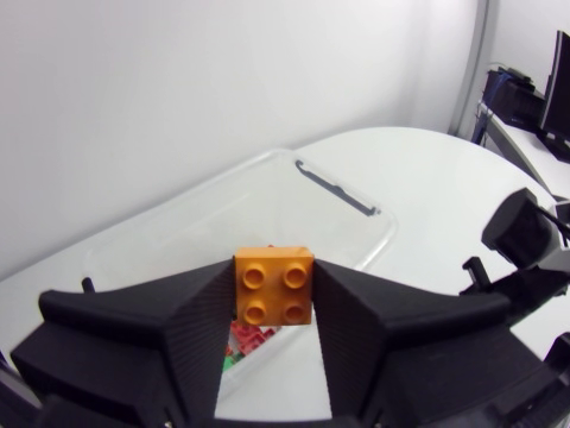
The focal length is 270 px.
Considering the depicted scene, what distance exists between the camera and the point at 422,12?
2.055 ft

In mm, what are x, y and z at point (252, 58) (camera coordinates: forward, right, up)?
(454, -61, 297)

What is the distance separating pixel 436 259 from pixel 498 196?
0.332m

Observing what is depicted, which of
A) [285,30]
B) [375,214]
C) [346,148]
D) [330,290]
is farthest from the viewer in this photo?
[346,148]

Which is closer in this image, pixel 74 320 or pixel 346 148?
pixel 74 320

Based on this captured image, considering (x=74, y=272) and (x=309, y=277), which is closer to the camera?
(x=309, y=277)

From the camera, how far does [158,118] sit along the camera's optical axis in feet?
1.380

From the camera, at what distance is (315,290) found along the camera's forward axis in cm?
9.4

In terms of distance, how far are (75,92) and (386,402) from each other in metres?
0.485

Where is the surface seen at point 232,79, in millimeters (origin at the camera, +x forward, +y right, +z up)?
(459, -100, 255)

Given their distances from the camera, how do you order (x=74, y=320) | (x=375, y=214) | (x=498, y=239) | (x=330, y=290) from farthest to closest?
(x=375, y=214) > (x=498, y=239) > (x=330, y=290) > (x=74, y=320)

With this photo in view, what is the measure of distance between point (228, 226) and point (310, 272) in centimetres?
24.9

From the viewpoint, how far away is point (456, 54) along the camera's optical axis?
914 millimetres

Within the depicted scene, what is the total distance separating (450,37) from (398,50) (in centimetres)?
44.9

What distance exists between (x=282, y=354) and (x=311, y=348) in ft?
0.132

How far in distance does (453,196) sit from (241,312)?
0.609 metres

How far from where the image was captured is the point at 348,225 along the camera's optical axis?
311 mm

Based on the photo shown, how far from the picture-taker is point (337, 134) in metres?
0.718

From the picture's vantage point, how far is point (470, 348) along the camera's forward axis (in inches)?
1.60

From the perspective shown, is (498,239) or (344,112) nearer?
(498,239)

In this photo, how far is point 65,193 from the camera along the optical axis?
14.88 inches

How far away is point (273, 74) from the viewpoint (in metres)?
0.505

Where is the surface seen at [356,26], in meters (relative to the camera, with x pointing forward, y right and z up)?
(0.538, 0.187, 0.463)
